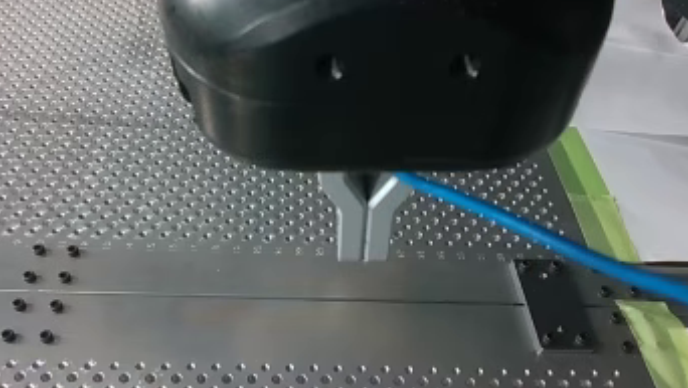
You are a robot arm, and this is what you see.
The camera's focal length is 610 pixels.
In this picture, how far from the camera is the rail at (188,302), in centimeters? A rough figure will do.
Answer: The camera is 53 cm from the rail at (188,302).
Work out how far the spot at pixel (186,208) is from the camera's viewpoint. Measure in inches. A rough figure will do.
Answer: 24 in.
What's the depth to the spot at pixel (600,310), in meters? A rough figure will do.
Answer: Roughly 0.58 m from the viewpoint.
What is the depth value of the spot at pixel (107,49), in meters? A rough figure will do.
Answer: Around 0.78 m.
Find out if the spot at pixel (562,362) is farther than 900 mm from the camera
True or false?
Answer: False.
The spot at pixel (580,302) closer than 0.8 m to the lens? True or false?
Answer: True.
